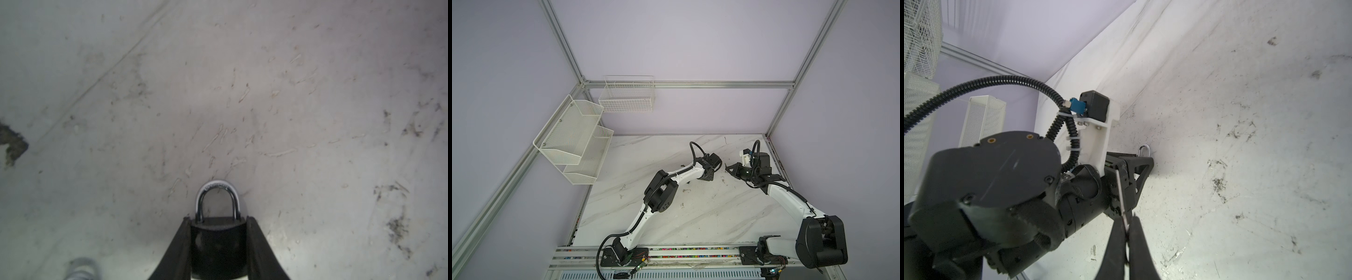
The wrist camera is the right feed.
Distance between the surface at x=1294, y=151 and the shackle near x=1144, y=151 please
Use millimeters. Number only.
185
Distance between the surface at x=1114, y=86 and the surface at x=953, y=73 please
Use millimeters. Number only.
684
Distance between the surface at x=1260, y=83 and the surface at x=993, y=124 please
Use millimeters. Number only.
726
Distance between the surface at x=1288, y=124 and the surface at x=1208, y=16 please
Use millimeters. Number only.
183
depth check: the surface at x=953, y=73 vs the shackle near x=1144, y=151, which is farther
surface at x=953, y=73
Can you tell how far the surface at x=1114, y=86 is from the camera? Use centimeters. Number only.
37.2
